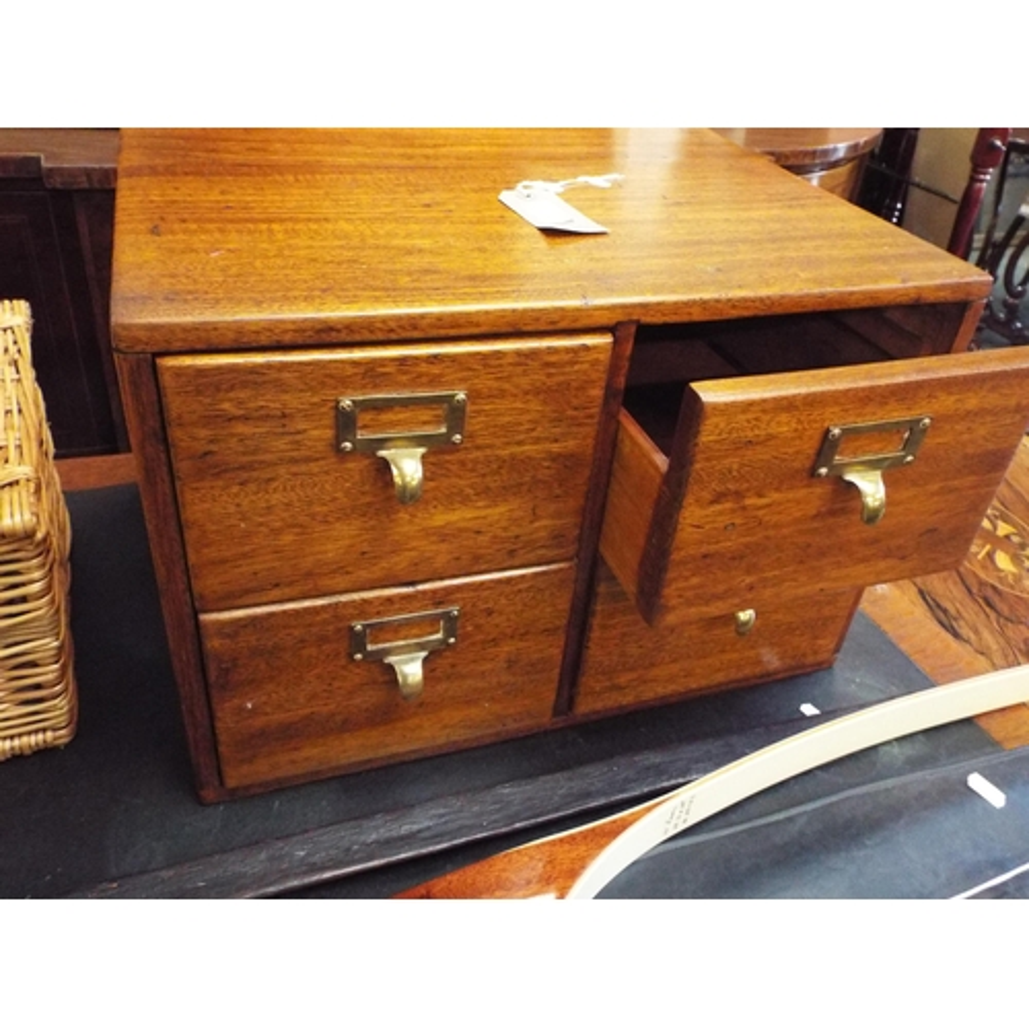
<question>The string on tag at x=566, y=184 or the brass label holder at x=402, y=441, which one's closer?</question>
<answer>The brass label holder, I think.</answer>
<question>The spot at pixel x=488, y=727 or the wooden drawer at x=352, y=499, which one's closer?</question>
<answer>The wooden drawer at x=352, y=499, I think.</answer>
<question>How far would I have to move to get from the wooden drawer at x=352, y=499 to the paper tag at x=548, y=210 in a straight line?</question>
<answer>It comes to 7.8 inches.</answer>
<question>How far does the paper tag at x=548, y=210 lie from the point of view of this shot?</question>
<answer>It's about 30.6 inches away.</answer>
